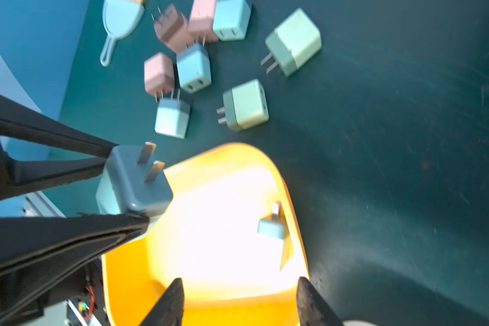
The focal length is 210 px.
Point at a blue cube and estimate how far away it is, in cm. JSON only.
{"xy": [228, 18], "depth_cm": 25.5}
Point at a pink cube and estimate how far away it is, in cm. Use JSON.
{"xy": [201, 31], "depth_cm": 27.8}
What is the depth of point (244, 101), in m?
0.233
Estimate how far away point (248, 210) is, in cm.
24.3
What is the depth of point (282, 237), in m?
0.187
